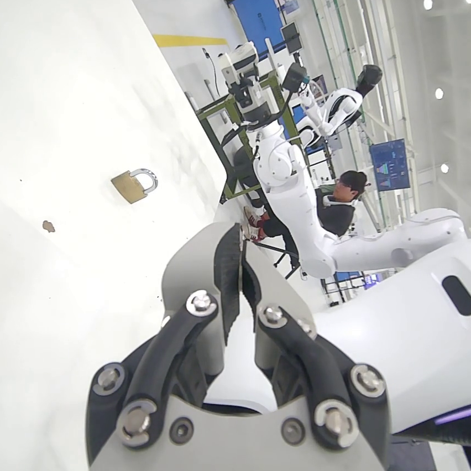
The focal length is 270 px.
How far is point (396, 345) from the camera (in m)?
0.357
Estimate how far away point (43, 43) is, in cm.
32.1
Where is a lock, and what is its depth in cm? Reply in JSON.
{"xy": [124, 182], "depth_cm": 37.5}
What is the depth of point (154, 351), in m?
0.076
